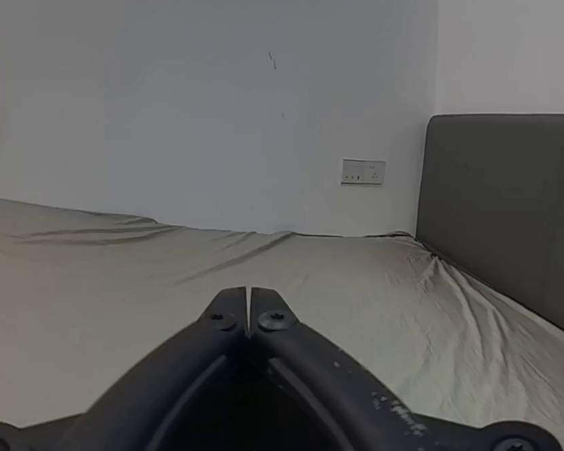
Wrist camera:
[request] is the spot at pixel 521,380 closer than 40 centimetres to the camera
Write 1 for yes and 0 for no.
[reply] 0
[request] Estimate the real-world distance between the spot at pixel 164,109 and the spot at pixel 332,216. (Unit: centimeters) Digits only.
[reply] 77
[request] Depth reading at the spot at pixel 155,100 in centimeters? Digits only.
[reply] 131
[request] Distance, the spot at pixel 155,100 to the spot at pixel 209,399 in centimeters? Digits only.
[reply] 140
